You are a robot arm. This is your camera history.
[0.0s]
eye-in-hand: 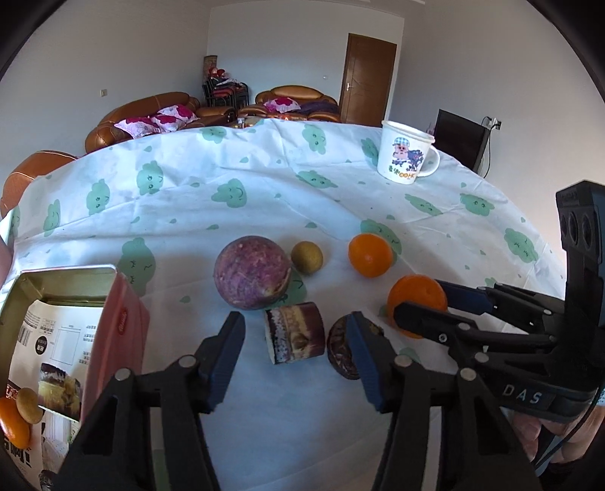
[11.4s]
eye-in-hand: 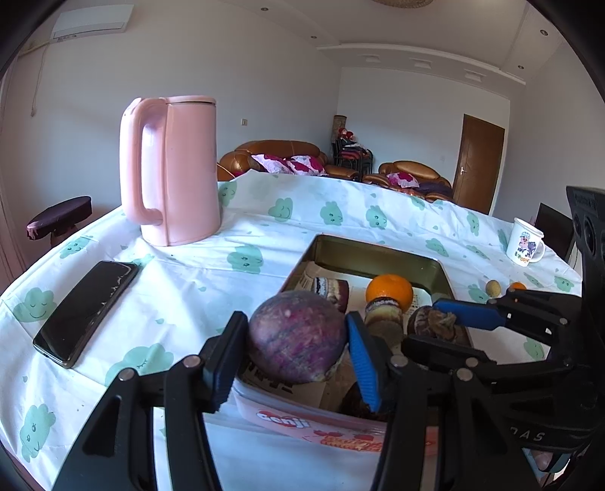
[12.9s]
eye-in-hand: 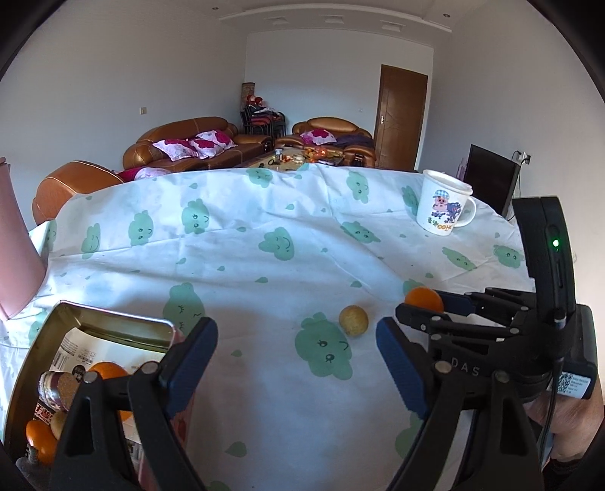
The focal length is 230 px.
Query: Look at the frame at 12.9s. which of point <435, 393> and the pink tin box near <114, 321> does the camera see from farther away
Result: The more distant is the pink tin box near <114, 321>.
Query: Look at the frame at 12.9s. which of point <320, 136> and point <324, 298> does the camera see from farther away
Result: point <320, 136>
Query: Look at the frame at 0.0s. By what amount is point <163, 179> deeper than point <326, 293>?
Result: Approximately 10.3 cm.
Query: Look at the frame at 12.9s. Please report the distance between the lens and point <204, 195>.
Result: Roughly 32.8 cm.
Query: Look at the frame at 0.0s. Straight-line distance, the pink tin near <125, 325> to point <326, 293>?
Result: The distance is about 14.1 cm.
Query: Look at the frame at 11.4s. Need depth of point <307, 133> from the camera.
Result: 356.0 cm.
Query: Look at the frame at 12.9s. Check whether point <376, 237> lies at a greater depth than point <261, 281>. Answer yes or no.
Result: Yes
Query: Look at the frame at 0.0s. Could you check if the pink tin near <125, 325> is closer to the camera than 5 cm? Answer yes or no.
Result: No
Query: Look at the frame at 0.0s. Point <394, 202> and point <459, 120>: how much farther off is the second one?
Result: Around 89.0 cm, I think.
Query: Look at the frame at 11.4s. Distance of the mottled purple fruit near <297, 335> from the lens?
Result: Approximately 9.3 cm.
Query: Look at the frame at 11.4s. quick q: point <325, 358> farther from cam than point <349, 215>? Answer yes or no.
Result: No
